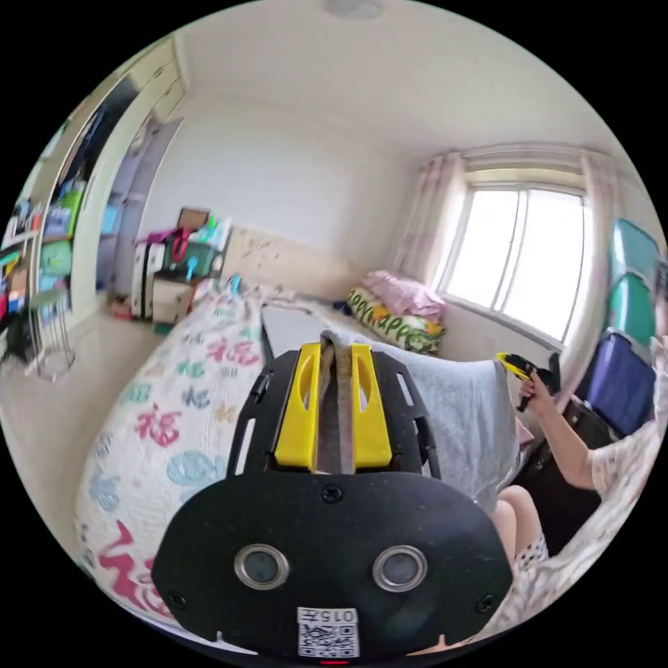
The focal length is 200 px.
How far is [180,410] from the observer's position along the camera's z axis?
460 millimetres

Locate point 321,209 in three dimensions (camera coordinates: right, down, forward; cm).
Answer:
(-19.8, -181.3, 234.6)

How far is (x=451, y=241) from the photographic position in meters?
2.292

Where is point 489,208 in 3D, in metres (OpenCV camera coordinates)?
(2.105, -1.819, 1.795)

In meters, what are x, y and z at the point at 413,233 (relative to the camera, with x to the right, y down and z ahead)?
(1.182, -1.638, 2.582)

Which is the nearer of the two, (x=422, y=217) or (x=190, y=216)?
(x=190, y=216)

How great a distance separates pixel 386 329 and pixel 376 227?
1.819 m

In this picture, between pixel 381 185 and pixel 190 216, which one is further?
pixel 381 185

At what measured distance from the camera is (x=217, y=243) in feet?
6.223

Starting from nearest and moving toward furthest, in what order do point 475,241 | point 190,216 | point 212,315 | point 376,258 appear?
point 212,315, point 190,216, point 475,241, point 376,258

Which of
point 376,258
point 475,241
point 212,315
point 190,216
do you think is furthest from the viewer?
point 376,258

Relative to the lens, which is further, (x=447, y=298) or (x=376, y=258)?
(x=376, y=258)

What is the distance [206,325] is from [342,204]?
8.117ft

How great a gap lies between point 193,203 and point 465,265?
368.9 cm

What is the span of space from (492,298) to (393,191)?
2254 mm

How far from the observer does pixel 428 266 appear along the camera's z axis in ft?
7.663

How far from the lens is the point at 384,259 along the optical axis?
9.854ft

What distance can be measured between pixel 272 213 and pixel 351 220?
1128 millimetres

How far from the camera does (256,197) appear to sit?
1977 mm

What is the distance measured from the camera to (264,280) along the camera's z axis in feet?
7.962

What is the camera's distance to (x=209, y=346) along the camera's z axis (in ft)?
2.840

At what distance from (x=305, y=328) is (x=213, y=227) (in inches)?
69.59

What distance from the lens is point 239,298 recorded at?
179.9 centimetres
